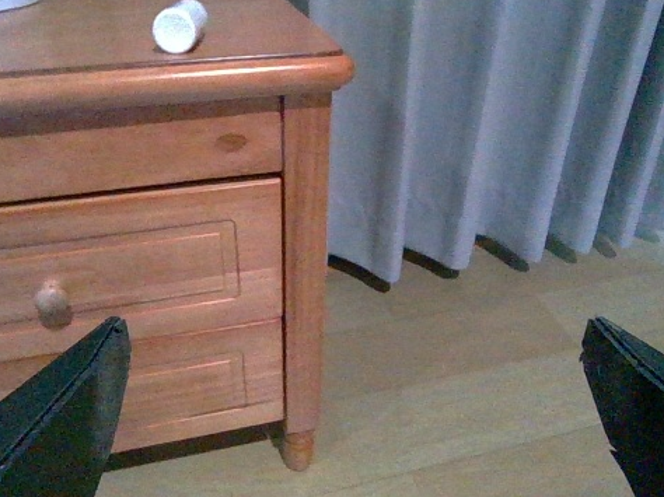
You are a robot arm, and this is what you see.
gripper to the drawer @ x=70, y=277: go left or go right? left
Which side of the fingers is the medicine bottle on, and how far over? [m] left: 0.098m
how far do the fingers have to go forward to get to the medicine bottle
[m] 0.327m
